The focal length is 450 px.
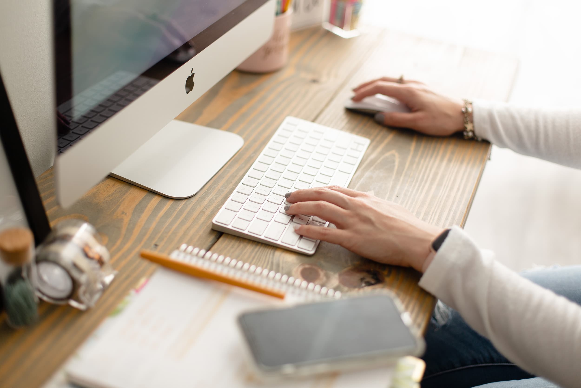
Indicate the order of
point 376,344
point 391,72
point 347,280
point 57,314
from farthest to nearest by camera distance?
point 391,72 > point 347,280 > point 57,314 > point 376,344

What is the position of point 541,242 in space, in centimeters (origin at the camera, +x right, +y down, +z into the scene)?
(98, 19, 174)

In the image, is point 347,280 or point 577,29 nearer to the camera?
point 347,280

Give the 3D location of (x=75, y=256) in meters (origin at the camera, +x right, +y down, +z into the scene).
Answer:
(-0.23, 0.07, 0.48)

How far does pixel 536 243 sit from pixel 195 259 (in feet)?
5.25

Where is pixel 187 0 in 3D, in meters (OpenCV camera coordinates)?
(-0.15, -0.28, 0.66)

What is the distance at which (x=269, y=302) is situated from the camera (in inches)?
19.5

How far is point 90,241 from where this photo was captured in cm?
51

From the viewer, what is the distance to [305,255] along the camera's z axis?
62 cm

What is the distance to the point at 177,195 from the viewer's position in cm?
70

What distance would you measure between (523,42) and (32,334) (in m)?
1.88

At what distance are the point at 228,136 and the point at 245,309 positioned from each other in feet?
1.41

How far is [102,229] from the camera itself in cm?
63

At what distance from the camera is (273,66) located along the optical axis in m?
1.06

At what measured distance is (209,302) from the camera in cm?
49

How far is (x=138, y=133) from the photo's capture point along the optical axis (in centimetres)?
62

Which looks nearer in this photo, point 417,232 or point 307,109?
point 417,232

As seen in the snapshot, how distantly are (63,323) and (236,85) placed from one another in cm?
65

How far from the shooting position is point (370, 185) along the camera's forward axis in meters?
0.76

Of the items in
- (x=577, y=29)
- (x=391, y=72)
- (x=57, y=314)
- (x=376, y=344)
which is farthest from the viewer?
(x=577, y=29)

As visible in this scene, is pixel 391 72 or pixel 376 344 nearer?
pixel 376 344

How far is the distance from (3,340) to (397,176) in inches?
24.3

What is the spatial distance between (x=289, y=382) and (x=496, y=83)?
37.5 inches
